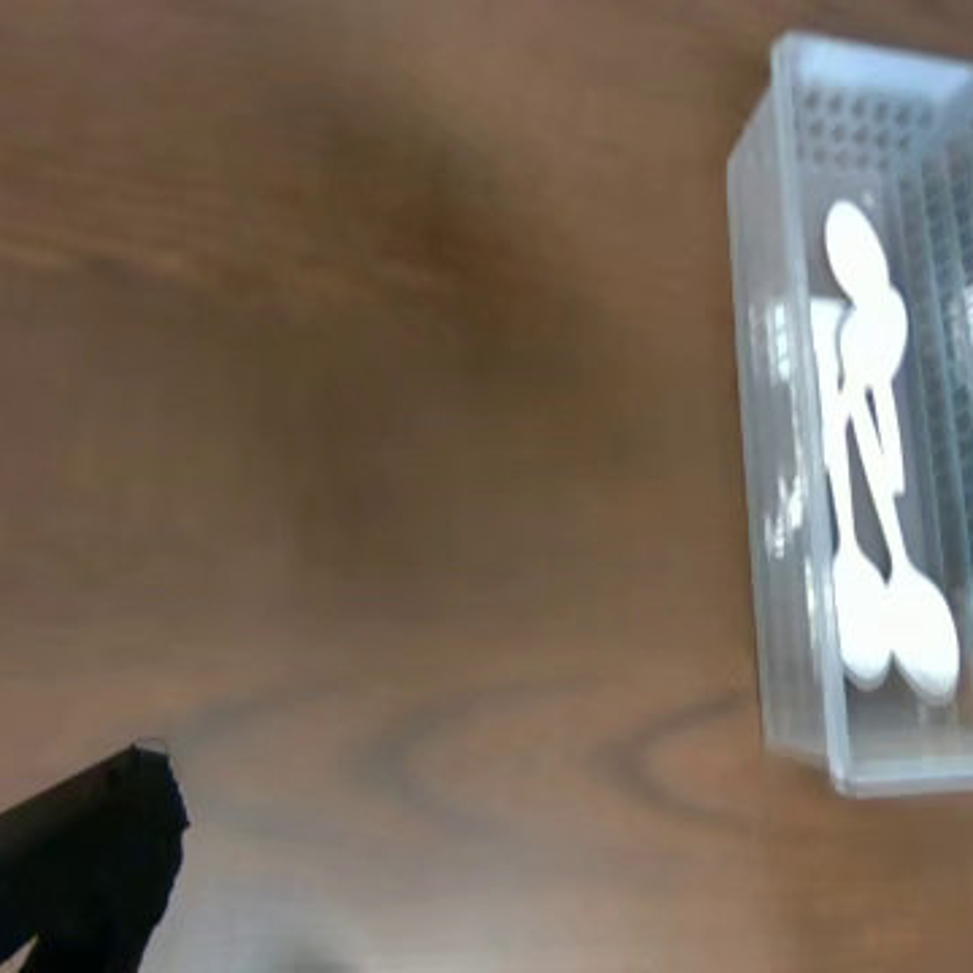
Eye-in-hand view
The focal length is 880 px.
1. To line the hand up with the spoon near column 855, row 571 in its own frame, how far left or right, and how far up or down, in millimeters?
right 139, then down 163
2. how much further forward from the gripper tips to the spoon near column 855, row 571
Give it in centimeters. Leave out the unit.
31
